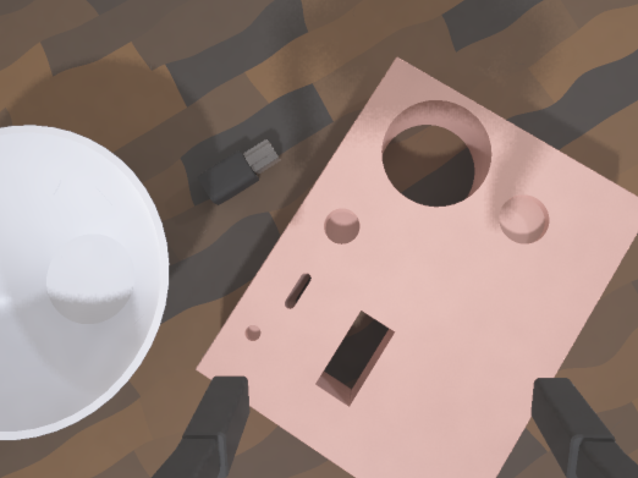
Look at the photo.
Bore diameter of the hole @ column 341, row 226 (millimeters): 16
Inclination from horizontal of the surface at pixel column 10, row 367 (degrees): 55
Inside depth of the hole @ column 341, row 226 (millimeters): 11
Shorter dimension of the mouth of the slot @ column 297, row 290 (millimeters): 5
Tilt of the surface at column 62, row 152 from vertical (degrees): 29
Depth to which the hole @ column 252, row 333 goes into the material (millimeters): 4
